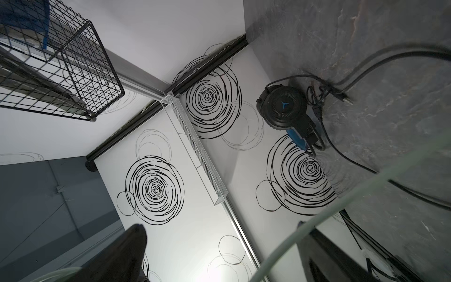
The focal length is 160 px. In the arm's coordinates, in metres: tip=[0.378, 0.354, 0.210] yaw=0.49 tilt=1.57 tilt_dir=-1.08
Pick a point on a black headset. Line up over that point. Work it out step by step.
Black headset: at (283, 107)
Spot straight below the gripper: right of the picture
Error right in the picture ≈ 0.093 m (measured in the arm's xy plane; from this camera angle, the point appears left of the landing spot)
Error up in the picture ≈ -0.298 m
Picture right, in the arm's axes = (cos(yaw), sin(yaw)) = (cos(0.49), sin(0.49)) = (0.882, 0.471)
Picture up, in the arm's axes = (-sin(yaw), cos(yaw)) = (-0.471, 0.882)
Move = error right × picture right + error up × picture up = 0.093 × (0.882, 0.471) + (-0.298) × (-0.471, 0.882) = (0.222, -0.219) m
Target = tip + move = (0.378, 0.354) + (0.222, -0.219) = (0.600, 0.135) m
Length of the move = √(0.222² + (-0.219)²) = 0.312 m
Lined up to begin with (within 0.02 m)? 0.312 ≥ 0.02, so no
